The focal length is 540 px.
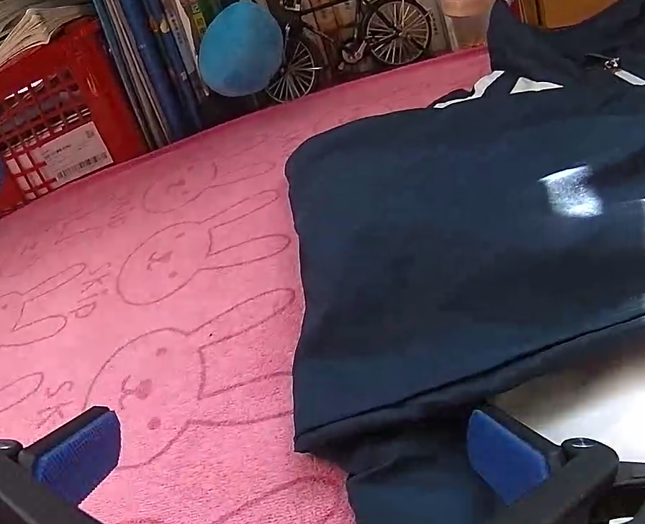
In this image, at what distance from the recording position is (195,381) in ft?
0.692

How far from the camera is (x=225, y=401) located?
198 millimetres

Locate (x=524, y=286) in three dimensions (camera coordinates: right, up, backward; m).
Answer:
(0.062, -0.007, -0.157)

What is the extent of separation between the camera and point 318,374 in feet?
0.546

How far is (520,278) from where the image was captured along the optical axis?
6.23 inches

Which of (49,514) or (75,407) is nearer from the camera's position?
(49,514)

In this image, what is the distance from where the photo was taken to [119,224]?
359 mm

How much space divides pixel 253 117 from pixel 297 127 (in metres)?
0.052

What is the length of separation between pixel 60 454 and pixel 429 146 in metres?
0.214

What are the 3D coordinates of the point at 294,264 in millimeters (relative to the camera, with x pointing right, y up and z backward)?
(-14, -1, -258)

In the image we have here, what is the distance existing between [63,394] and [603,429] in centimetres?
22.3

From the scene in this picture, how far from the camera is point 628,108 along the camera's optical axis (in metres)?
0.250

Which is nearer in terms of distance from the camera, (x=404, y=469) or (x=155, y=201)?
(x=404, y=469)

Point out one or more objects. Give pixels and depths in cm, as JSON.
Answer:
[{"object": "red-crate", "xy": [11, 134], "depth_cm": 41.1}, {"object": "pink bunny blanket", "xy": [127, 278], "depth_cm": 29.3}]

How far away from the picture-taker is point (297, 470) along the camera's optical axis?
16.5 cm

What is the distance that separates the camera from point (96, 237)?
0.355 meters

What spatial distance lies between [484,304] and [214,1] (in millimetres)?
373

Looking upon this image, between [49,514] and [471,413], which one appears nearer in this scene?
[49,514]
